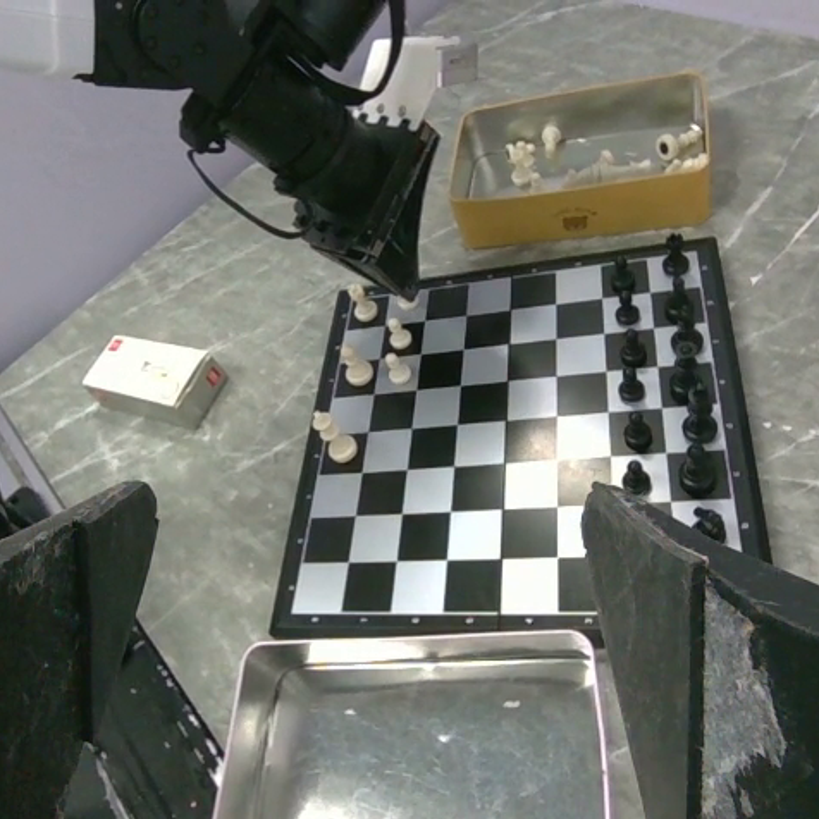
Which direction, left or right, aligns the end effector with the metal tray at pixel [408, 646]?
Right.
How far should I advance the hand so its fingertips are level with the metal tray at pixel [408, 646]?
8.5 cm.
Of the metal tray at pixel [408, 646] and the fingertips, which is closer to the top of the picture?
The fingertips.
